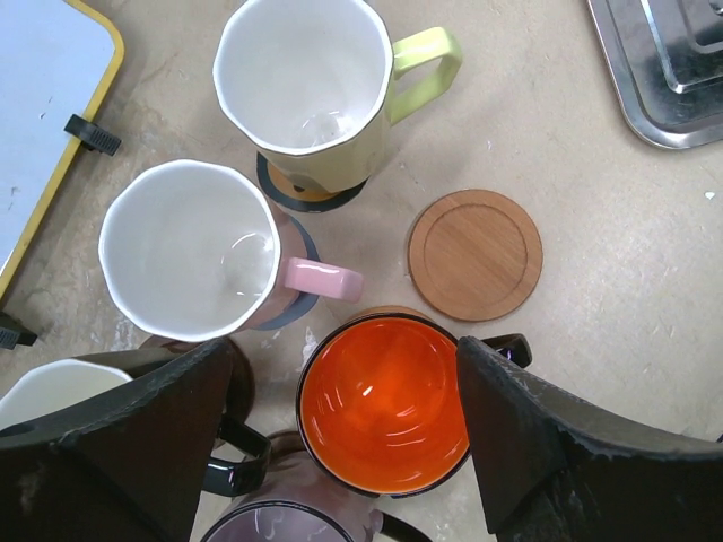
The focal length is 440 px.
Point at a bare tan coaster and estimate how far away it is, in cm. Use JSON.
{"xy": [475, 255], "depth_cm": 29.7}
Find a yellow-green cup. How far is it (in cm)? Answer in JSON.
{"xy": [303, 87], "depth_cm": 26.4}
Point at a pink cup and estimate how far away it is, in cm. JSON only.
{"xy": [188, 252], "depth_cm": 25.6}
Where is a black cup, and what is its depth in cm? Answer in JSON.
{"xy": [43, 390], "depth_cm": 19.6}
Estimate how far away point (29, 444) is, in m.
0.062
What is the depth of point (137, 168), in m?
0.320
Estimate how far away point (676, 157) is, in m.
0.299
